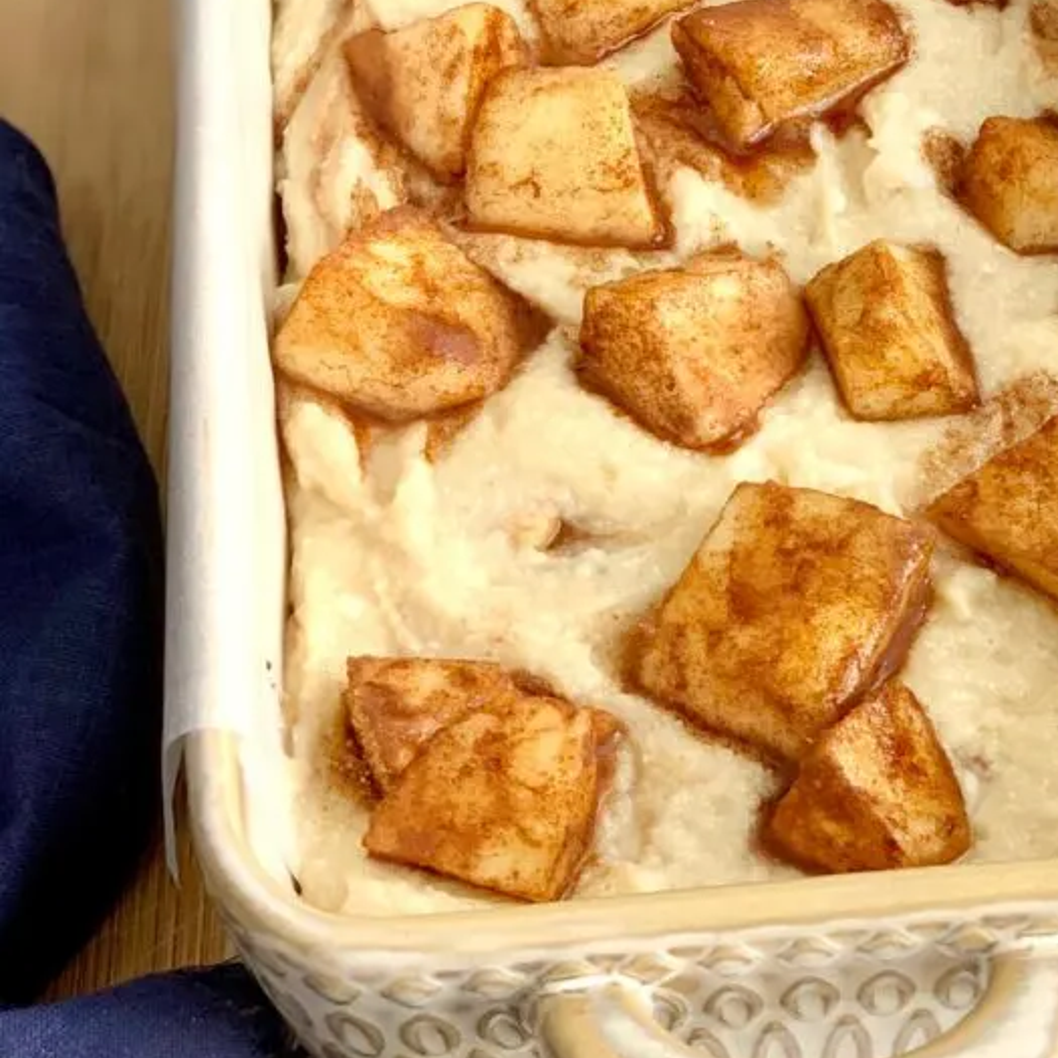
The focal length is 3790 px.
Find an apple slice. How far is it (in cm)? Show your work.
Position in the image: (782, 615)
Edges: (659, 702), (915, 524)
Span in the image = √((915 - 659)² + (702 - 524)²) = 312 px
Physical span ≈ 3.9 cm
Depth = focal length × physical span / span in the image = 3790 × 3.9 / 312 = 47.4 cm
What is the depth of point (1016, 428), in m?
0.505
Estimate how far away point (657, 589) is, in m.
0.493
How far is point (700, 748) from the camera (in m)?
0.480
